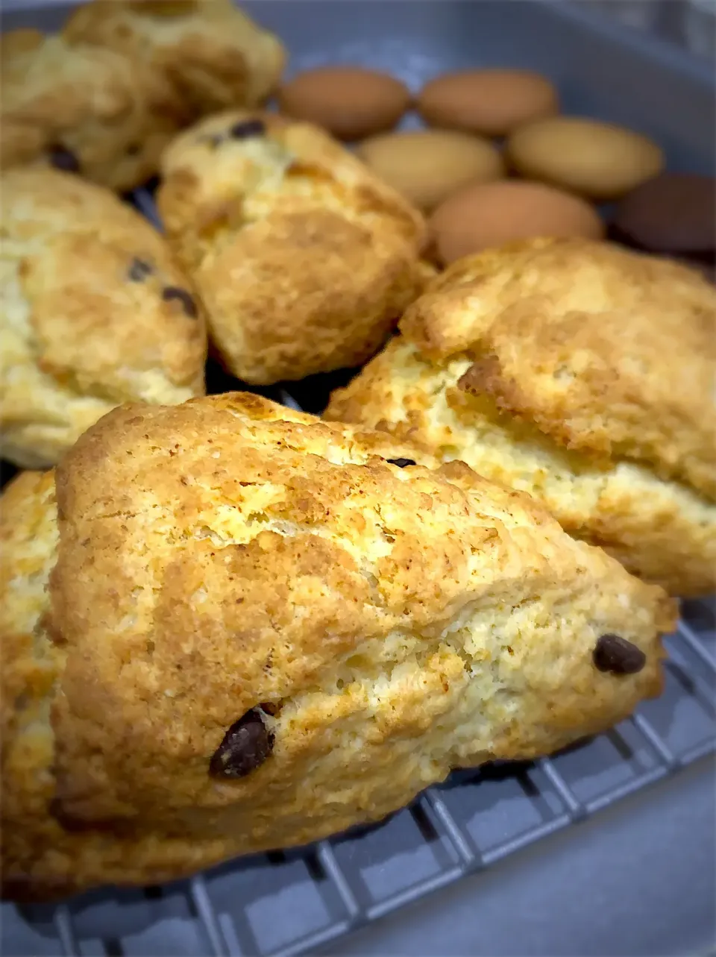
Side to side, the width of the scone seen at x=287, y=244 is about 62 millimeters.
The depth of the scone seen at x=287, y=244 is 268 millimeters.
